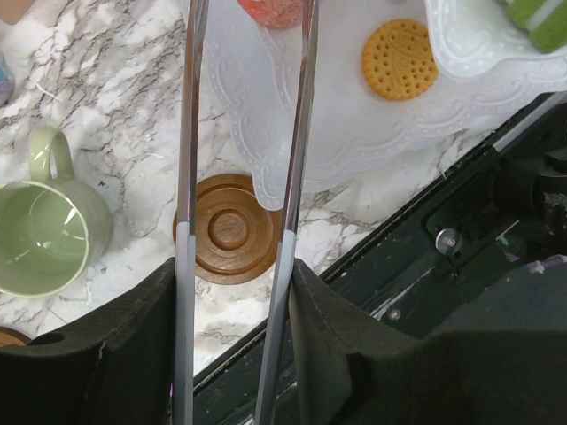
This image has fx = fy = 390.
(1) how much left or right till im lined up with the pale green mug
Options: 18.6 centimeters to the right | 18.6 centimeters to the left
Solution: 18.6 centimeters to the left
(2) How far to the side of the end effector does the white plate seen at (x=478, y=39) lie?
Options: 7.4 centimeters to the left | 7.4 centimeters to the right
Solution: 7.4 centimeters to the right
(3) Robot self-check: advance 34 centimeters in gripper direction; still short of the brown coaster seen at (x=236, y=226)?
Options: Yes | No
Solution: No
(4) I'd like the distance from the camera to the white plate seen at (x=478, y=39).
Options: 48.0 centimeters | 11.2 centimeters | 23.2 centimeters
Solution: 11.2 centimeters
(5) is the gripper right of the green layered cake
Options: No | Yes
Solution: No
